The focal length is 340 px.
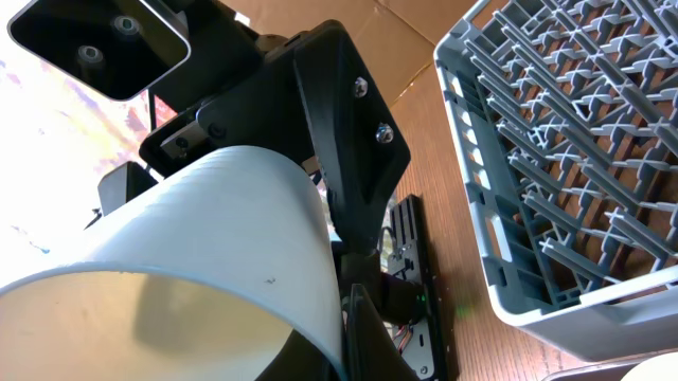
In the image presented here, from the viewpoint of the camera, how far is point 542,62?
45.8cm

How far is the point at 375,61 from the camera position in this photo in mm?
793

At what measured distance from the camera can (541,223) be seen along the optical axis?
39.0cm

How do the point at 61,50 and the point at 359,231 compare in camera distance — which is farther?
the point at 61,50

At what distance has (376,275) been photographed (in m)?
0.466

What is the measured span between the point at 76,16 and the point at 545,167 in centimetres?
46.6

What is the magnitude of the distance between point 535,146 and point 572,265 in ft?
0.545

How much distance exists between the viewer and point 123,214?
0.078m

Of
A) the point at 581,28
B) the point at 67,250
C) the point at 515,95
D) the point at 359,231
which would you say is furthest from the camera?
the point at 515,95

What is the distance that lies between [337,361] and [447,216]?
0.505 meters

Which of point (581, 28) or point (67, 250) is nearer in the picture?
point (67, 250)

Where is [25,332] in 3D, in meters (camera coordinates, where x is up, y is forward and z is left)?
(-0.036, 0.086, 0.078)

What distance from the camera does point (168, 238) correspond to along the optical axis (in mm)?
67

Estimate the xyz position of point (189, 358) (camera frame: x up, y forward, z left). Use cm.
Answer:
(-5.8, 11.7, 5.0)

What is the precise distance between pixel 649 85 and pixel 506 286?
25.7 centimetres

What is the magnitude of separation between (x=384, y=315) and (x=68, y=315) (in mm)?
413

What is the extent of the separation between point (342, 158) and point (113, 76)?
0.097 metres

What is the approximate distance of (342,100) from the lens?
11.1 centimetres

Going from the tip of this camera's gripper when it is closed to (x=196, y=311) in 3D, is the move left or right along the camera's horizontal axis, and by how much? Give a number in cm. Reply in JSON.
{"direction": "left", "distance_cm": 5.0}

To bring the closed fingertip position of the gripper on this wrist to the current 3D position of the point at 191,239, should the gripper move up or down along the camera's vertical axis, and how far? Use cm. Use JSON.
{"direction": "up", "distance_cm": 2.5}

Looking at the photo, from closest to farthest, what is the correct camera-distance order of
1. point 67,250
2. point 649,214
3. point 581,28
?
point 67,250, point 649,214, point 581,28

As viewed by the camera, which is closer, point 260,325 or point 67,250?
point 67,250

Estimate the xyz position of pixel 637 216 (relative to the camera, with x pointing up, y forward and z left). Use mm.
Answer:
(-26, 317, -281)

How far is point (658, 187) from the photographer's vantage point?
12.25 inches

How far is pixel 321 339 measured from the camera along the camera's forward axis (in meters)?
0.064

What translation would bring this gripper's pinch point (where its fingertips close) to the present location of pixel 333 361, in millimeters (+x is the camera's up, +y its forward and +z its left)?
(4, -33, 0)

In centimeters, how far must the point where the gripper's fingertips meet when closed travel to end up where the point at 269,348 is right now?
3.7
